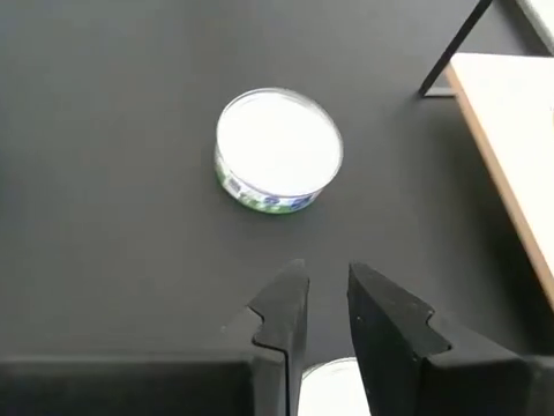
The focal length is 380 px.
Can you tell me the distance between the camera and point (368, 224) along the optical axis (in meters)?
0.280

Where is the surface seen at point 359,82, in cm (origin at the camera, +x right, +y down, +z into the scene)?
(7.6, -11.5, 34.1)

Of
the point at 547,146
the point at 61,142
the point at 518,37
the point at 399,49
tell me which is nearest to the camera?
the point at 61,142

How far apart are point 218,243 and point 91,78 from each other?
0.503ft

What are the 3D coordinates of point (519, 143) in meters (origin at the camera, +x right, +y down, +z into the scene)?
(0.200, -0.053, 0.296)

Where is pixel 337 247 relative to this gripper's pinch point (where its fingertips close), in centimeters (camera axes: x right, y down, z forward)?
(2.7, 1.0, 15.7)

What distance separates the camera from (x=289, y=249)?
0.257m

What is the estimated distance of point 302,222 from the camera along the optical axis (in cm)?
26.7

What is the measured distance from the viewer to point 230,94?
300mm

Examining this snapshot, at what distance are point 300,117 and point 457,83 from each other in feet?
0.506

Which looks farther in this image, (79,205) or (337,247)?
(337,247)

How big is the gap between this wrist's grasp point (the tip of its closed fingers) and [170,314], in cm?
14.5

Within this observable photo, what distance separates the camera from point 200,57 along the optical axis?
309 millimetres

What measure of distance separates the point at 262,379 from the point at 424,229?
273 mm

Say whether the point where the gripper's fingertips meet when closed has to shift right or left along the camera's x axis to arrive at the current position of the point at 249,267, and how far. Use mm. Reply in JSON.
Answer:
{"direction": "left", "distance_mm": 34}

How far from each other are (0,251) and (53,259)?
0.027 meters

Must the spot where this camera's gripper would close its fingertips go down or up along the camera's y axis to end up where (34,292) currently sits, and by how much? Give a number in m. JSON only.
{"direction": "down", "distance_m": 0.028}

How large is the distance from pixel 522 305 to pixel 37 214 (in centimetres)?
34.6

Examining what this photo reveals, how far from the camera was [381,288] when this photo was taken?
0.275 ft

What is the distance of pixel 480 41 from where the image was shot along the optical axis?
16.51 inches

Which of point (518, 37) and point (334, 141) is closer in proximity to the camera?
point (334, 141)

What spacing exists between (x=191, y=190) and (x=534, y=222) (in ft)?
0.815

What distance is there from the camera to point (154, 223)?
0.242 meters

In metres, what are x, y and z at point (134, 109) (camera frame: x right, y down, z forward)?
(-0.101, -0.071, 0.274)

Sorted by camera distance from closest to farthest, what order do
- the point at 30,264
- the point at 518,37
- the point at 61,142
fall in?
1. the point at 30,264
2. the point at 61,142
3. the point at 518,37

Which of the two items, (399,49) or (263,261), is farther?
(399,49)

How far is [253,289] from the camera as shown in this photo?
0.239 m
